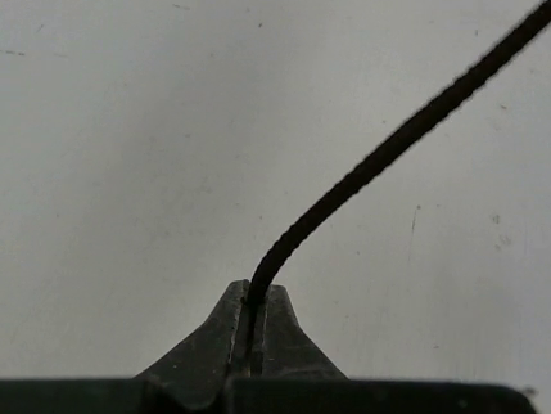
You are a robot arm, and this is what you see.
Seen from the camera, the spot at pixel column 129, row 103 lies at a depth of 0.362m.
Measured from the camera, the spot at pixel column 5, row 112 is 0.354m away.
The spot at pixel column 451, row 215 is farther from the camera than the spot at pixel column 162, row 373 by 0.231m.
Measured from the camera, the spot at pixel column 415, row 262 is 0.293m away.
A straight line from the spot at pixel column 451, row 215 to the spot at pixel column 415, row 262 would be 0.044m long.
